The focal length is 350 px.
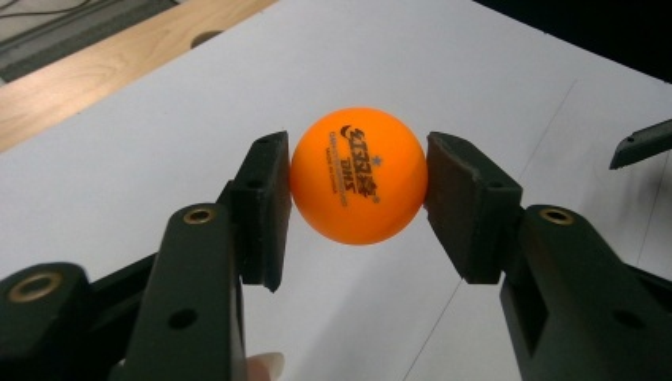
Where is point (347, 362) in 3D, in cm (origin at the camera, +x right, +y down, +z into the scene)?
(0.7, 9.4, 18.7)

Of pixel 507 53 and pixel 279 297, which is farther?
pixel 507 53

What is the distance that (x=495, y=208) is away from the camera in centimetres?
8.0

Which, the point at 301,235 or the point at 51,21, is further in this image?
the point at 51,21

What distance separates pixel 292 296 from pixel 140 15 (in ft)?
5.715

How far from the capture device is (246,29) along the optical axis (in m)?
0.346

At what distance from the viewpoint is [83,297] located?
6.2 cm

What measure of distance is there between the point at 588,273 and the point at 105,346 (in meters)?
0.090

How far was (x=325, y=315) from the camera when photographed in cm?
20.0

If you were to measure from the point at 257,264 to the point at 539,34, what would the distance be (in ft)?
1.435

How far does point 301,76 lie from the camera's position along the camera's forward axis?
313 millimetres

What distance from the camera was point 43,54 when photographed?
1.300 metres

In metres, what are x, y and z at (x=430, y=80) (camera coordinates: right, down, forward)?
(0.090, -0.105, 0.326)

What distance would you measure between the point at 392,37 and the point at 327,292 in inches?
10.90

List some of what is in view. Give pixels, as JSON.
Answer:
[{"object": "ball", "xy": [357, 175]}]

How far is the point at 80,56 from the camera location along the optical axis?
33.6 centimetres

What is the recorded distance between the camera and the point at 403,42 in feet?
1.169
